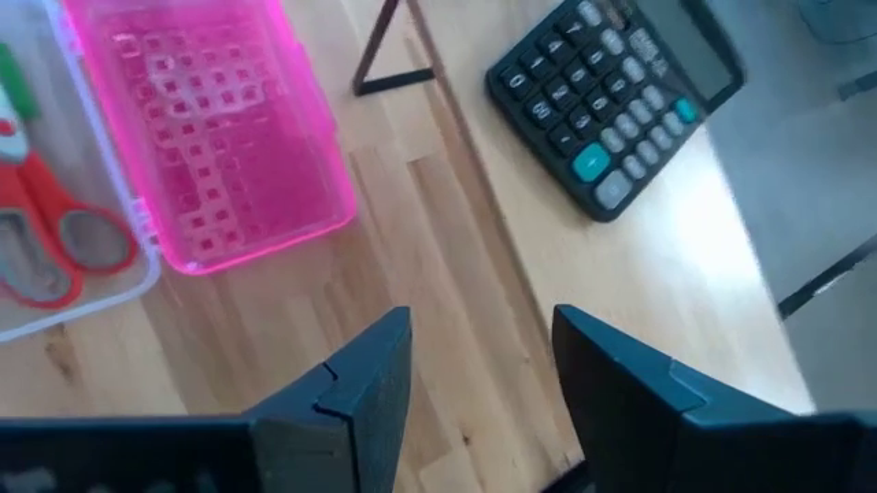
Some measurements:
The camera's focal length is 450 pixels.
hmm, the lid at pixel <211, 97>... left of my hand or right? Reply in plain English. Relative to the end effector, the lid at pixel <211, 97> falls on the left.
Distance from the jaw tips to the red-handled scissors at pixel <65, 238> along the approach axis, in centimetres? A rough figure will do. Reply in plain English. The gripper's remaining advance to be level with the red-handled scissors at pixel <65, 238> is 17 cm.
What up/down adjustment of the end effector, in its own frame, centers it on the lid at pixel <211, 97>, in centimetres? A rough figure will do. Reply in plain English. For the arm to point straight at the lid at pixel <211, 97>, its up/down shift in the tool frame is 4 cm up.
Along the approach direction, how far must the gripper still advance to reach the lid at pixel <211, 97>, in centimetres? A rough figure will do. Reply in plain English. The remaining forward travel before the fingers are even with the lid at pixel <211, 97> is 26 cm.
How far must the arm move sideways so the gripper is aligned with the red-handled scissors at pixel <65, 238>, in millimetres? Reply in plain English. The left/right gap between the gripper fingers and the red-handled scissors at pixel <65, 238> measures 255 mm to the left.
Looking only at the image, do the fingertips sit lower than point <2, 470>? No.
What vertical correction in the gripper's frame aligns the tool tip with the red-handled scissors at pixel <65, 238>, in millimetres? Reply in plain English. The TCP, moving up or down in the gripper's own frame to center on the red-handled scissors at pixel <65, 238>, needs to go 38 mm down.
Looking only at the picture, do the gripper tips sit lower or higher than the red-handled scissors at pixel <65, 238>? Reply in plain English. In the picture, the gripper tips appear lower than the red-handled scissors at pixel <65, 238>.
